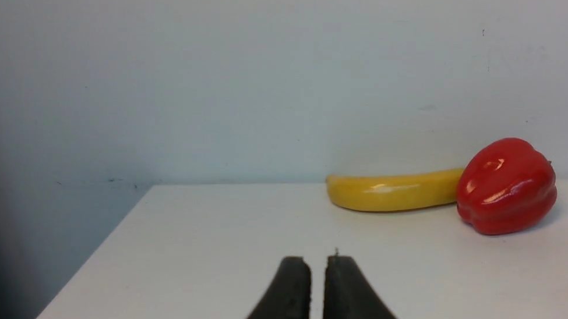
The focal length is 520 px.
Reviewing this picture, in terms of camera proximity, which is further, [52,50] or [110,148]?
[110,148]

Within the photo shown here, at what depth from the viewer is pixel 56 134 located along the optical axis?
2.085 ft

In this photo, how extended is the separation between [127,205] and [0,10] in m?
0.256

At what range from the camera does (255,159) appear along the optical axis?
1.992ft

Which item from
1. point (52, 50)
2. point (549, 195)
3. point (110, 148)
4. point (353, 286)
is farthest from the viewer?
point (110, 148)

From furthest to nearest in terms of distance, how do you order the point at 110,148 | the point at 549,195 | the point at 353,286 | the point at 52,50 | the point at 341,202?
the point at 110,148, the point at 52,50, the point at 341,202, the point at 549,195, the point at 353,286

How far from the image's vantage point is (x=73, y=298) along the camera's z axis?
0.452m

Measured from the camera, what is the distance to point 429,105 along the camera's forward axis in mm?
545

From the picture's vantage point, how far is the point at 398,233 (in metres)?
0.487

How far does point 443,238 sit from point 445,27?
204 mm

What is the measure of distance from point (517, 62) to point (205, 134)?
33.8 centimetres

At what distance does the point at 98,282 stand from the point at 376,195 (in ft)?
0.873

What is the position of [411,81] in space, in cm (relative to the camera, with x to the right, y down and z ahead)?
(13.1, -8.0, 53.7)

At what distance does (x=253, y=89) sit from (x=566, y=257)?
34.0 cm

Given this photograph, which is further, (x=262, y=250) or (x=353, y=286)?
(x=262, y=250)

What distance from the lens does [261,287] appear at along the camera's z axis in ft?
1.435

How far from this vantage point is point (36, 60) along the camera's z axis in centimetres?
59.5

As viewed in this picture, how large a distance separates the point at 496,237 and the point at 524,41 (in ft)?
0.630

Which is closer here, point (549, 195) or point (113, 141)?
point (549, 195)

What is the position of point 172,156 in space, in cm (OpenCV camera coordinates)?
(-13.1, -0.4, 62.3)

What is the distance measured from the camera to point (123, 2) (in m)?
0.549

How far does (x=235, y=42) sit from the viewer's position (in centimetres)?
54.9

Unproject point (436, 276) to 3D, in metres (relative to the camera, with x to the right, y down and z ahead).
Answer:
(0.125, 0.096, 0.425)
